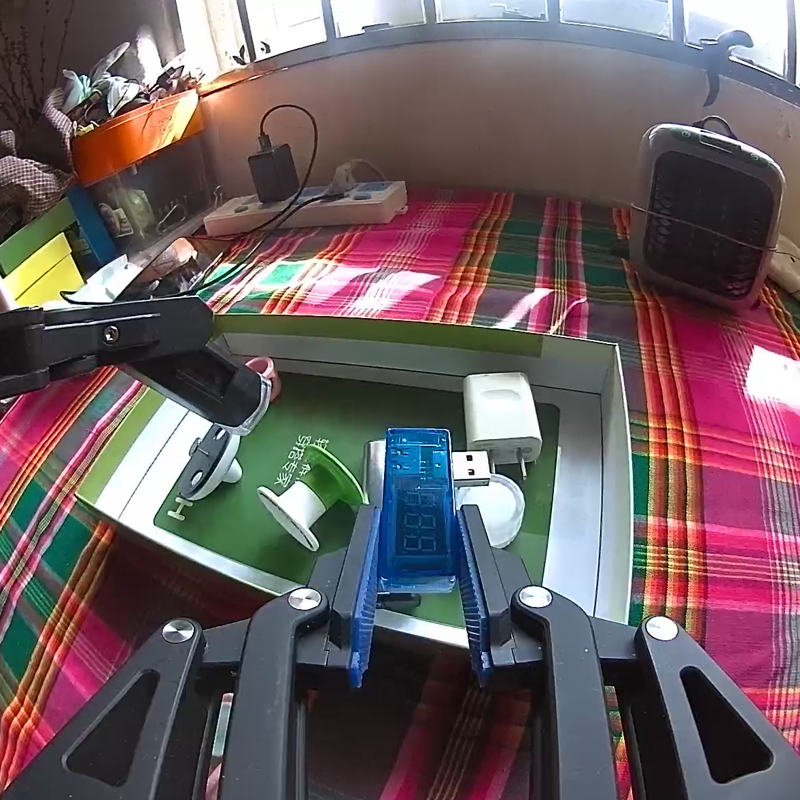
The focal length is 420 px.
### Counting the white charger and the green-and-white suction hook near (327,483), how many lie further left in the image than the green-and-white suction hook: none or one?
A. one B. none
B.

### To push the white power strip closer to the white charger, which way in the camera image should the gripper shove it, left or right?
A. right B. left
A.

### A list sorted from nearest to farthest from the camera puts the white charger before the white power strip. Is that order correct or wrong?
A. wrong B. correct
B.

